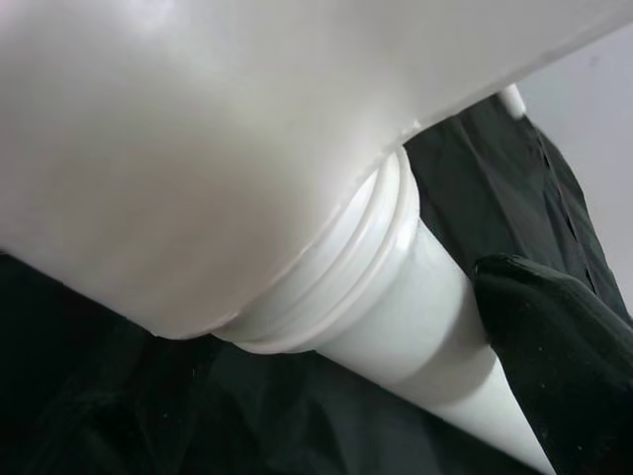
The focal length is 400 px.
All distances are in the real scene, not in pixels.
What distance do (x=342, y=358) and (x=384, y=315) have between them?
0.044 ft

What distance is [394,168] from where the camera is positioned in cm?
6.1

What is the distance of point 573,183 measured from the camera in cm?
44.5

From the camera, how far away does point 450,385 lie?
0.09m

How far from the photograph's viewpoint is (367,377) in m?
0.09

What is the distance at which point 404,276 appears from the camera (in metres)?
0.07

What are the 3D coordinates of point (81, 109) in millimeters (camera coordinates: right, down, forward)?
(-31, -17, 51)

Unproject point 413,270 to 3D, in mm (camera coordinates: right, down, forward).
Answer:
(16, 6, 69)

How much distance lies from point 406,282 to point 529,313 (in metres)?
0.02

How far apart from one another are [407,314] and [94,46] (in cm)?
6.2

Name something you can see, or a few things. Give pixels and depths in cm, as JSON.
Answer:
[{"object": "threaded collar", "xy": [347, 287], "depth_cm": 5.9}]

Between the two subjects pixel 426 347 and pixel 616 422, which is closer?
pixel 616 422

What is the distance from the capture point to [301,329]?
0.198 feet

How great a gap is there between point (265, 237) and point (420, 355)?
0.04 m

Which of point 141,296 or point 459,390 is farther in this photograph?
point 459,390

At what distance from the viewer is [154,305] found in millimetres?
62

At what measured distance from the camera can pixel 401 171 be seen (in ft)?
0.21
